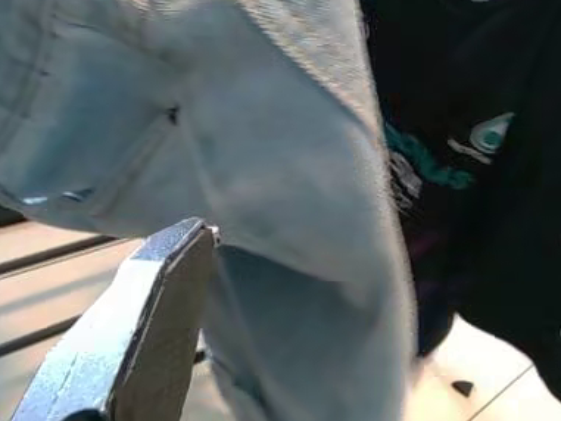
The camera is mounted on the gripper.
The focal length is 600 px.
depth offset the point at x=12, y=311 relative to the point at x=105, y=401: 33.1 inches
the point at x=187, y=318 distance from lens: 3.7 inches
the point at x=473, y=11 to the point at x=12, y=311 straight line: 29.8 inches
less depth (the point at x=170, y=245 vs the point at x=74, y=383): The point at x=74, y=383
